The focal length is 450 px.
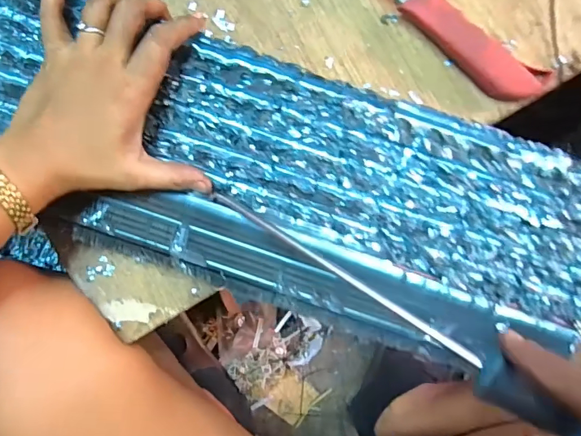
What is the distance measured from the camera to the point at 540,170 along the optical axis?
0.34 m

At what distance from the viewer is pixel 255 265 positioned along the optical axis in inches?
13.04

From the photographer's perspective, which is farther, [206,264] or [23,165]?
[206,264]

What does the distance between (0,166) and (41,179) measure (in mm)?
24

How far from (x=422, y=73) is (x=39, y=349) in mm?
346

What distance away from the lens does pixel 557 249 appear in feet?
1.16

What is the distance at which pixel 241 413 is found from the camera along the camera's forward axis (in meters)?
0.65

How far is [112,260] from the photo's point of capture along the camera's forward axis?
0.34 meters

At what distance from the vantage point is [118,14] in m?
0.26

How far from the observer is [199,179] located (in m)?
0.30

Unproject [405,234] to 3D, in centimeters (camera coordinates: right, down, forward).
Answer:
(8.1, 1.1, 34.5)

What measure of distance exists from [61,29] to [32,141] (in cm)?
7.6

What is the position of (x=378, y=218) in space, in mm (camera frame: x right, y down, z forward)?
(60, -1, 339)

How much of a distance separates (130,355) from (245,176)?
0.17 metres

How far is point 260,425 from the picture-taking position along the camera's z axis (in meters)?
0.69

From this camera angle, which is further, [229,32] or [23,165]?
[229,32]

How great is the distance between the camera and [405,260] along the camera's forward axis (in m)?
0.35

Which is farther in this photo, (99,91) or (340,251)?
(340,251)

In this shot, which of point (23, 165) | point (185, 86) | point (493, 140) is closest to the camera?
point (23, 165)

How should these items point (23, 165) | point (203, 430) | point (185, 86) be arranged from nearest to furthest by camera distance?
point (23, 165) → point (185, 86) → point (203, 430)

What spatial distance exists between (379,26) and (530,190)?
6.35 inches

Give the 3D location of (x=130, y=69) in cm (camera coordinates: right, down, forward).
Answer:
(-10.1, -9.4, 26.6)

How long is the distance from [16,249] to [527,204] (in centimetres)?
61.5
